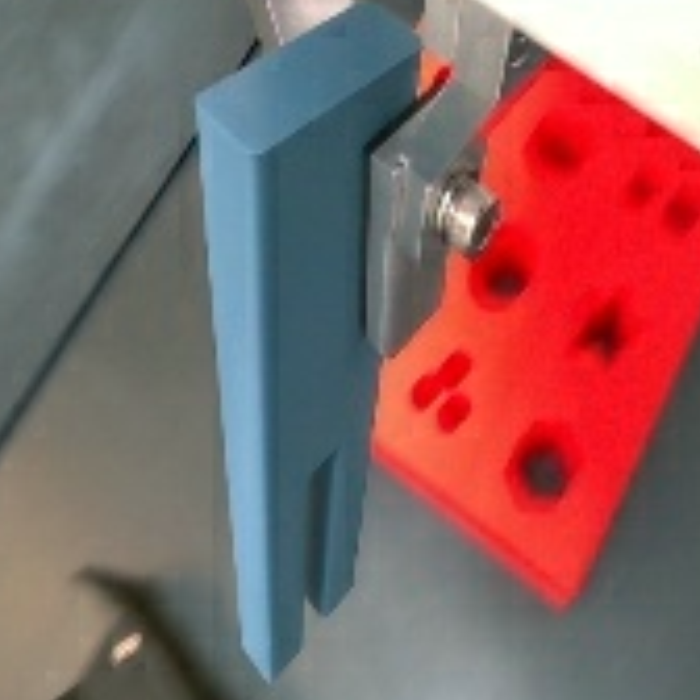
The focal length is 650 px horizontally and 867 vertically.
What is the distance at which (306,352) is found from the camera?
5.28 inches

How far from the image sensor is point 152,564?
0.47 meters

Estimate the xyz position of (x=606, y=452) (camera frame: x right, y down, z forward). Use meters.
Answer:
(0.143, 0.043, 0.364)

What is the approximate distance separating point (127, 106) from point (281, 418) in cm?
45.6

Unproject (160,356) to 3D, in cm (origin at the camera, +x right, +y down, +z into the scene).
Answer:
(-15.1, 0.4, 51.4)

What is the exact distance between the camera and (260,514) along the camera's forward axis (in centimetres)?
15.4

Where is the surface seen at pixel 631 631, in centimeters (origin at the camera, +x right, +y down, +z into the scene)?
(16.8, 12.6, 38.3)

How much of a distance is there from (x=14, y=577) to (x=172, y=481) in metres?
0.15

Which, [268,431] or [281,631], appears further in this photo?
[281,631]

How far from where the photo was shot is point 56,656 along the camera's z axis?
475 mm

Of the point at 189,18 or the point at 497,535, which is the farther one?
the point at 189,18

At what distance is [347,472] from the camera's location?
0.578ft

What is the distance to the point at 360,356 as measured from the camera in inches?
5.95

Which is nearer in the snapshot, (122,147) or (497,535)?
(497,535)

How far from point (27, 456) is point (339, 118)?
49.8cm

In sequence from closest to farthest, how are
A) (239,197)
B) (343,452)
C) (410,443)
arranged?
(239,197)
(343,452)
(410,443)

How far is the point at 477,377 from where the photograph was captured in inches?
15.48

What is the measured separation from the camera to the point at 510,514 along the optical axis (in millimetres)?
369

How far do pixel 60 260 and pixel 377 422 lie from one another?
0.972 ft

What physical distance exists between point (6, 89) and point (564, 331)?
43.2 centimetres

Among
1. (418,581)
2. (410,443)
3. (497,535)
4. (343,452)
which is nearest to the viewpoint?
(343,452)

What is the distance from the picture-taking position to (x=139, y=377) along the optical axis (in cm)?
51.5

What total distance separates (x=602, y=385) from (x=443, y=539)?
124 mm
